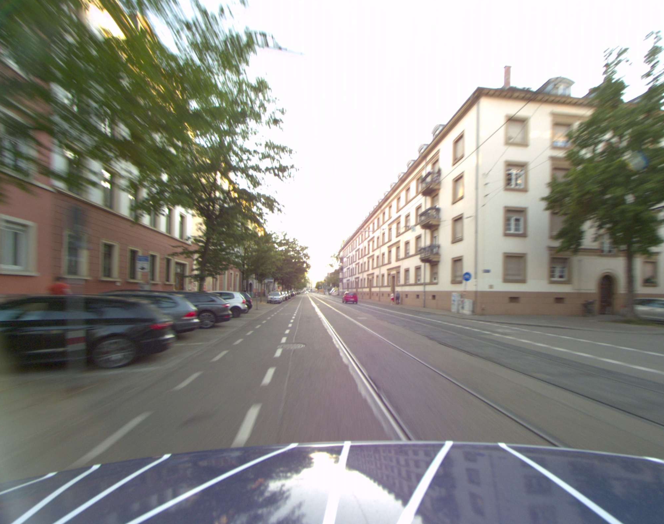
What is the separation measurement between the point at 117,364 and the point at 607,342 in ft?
47.7

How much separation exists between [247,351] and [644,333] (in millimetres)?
17036

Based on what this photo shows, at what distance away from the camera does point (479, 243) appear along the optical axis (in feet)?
65.5

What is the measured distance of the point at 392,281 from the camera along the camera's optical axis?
40491 mm

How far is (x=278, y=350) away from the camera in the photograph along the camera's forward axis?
8.44m

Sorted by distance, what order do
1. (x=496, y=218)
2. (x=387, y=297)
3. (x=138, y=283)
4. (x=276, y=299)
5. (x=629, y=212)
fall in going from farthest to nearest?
(x=387, y=297), (x=276, y=299), (x=496, y=218), (x=138, y=283), (x=629, y=212)

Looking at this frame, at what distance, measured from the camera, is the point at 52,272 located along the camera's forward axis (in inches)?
481

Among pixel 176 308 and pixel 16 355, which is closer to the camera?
pixel 16 355

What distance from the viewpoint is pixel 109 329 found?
6.14 m

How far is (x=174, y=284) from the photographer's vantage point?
22.5 m

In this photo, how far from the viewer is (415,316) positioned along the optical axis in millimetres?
19524

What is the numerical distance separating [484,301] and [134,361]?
19.6 meters

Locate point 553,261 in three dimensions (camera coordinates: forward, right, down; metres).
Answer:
(20.42, 15.72, -0.05)

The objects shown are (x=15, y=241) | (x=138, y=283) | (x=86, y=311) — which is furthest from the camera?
(x=138, y=283)

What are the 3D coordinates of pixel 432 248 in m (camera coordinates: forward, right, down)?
(26.34, 8.99, -1.13)

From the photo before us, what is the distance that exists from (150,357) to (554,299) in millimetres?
23745

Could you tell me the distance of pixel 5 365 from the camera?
532cm

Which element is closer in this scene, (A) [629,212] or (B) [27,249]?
(B) [27,249]

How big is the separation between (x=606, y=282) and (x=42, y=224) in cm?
3203

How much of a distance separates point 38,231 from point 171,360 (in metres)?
8.68

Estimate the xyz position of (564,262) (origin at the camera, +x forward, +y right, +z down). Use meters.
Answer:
(20.41, 16.55, 0.06)

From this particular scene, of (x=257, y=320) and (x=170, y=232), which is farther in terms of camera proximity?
(x=170, y=232)

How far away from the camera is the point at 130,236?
56.9 ft
